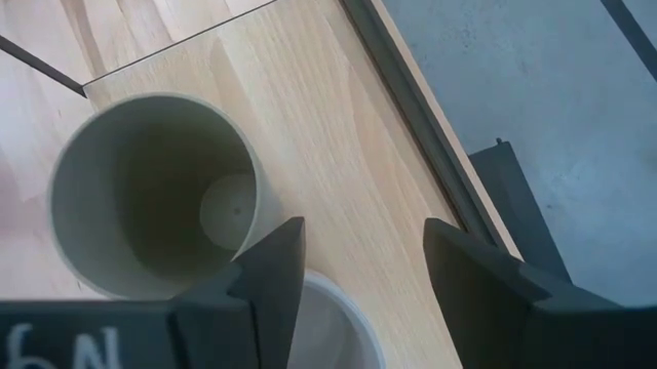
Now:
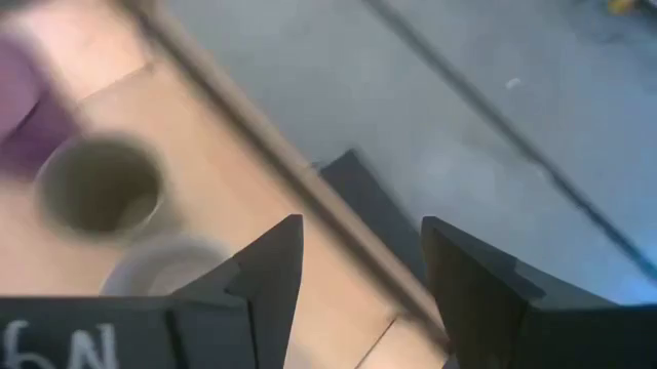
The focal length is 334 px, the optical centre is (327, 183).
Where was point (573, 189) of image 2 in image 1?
out of view
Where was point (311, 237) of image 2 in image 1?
hidden
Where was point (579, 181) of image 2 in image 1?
out of view
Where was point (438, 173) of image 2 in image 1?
[593, 187]
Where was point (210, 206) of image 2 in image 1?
[342, 196]
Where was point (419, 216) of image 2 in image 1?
[549, 231]
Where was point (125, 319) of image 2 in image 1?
on the gripper
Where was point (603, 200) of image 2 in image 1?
out of view
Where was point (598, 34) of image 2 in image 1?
out of view
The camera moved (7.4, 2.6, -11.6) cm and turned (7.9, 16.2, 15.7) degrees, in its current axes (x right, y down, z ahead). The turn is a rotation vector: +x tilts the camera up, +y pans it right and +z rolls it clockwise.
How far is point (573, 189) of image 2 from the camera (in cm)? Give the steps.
Same point in image 1: out of view, so can't triangulate
Depth by eye ~ 167.6 cm
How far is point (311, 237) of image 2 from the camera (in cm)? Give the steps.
Same point in image 1: hidden, so can't triangulate
Depth by eye ~ 37.5 cm
